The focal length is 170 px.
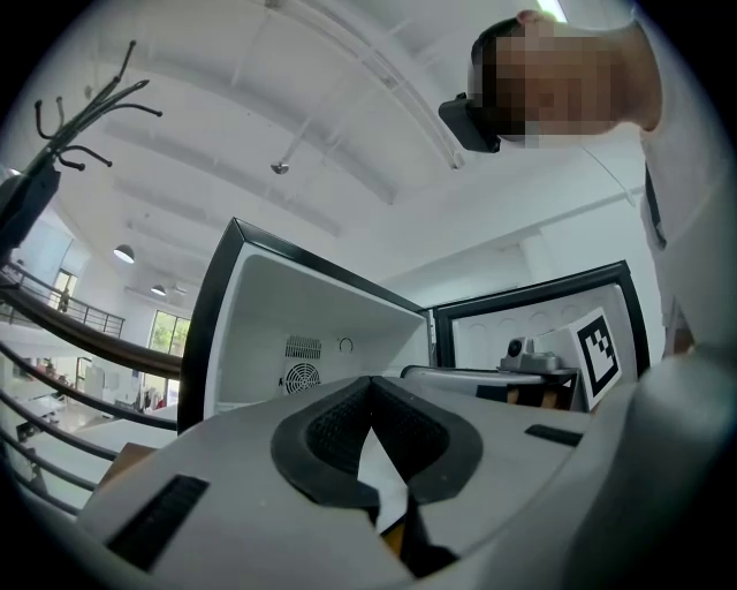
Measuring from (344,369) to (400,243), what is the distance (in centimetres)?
296.7

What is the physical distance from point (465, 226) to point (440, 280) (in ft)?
6.498

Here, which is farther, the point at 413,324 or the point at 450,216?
the point at 450,216

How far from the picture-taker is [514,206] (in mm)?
1852

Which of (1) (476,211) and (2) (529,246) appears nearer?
(1) (476,211)

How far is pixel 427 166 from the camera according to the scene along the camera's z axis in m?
2.694

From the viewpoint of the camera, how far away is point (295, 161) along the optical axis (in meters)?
2.628

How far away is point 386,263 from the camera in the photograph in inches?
127.83

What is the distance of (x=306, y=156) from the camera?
2534 millimetres

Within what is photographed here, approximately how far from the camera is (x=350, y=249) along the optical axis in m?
4.046

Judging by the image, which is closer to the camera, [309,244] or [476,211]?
[476,211]

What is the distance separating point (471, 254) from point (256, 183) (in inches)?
171.70

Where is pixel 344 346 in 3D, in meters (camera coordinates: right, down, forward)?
(-0.071, 0.149, 0.479)

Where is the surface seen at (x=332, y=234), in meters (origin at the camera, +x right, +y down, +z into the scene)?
(-1.017, -1.611, 4.499)

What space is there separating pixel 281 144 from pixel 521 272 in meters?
5.438

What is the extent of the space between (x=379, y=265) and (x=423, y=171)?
2017 mm

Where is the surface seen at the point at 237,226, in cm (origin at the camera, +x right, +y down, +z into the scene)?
(-15.6, -8.0, 16.9)

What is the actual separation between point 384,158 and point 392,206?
3.414 ft

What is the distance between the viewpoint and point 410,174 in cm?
290.5

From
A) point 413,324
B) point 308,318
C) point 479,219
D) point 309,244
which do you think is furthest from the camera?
point 309,244

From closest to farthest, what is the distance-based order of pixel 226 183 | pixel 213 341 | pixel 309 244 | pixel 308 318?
pixel 213 341, pixel 308 318, pixel 226 183, pixel 309 244

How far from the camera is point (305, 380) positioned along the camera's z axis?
37.0 centimetres

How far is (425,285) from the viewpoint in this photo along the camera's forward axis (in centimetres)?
432.8
